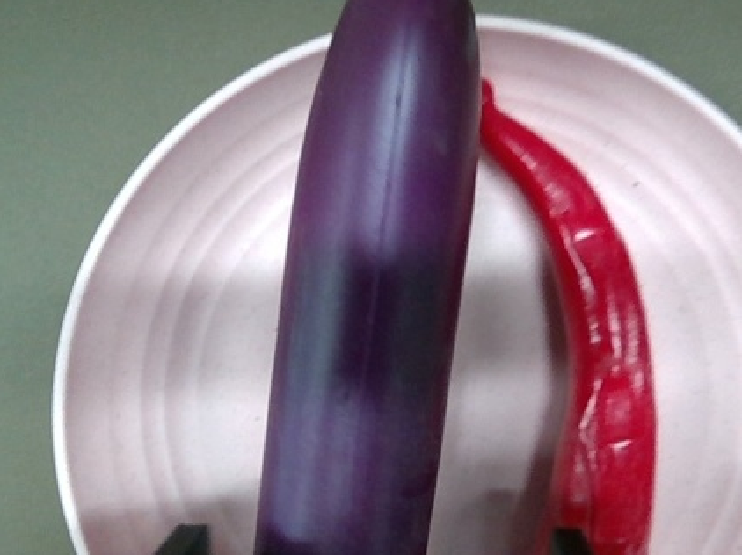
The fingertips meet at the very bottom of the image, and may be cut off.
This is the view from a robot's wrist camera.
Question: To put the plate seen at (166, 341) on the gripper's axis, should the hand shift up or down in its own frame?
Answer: Up.

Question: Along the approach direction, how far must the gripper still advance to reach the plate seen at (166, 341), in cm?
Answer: ~1.9 centimetres.

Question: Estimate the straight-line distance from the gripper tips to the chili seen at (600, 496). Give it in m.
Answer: ~0.054 metres.

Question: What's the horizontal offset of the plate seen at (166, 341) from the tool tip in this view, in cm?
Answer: Left by 5.8 centimetres.

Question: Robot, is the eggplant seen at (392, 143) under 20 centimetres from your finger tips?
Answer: Yes.

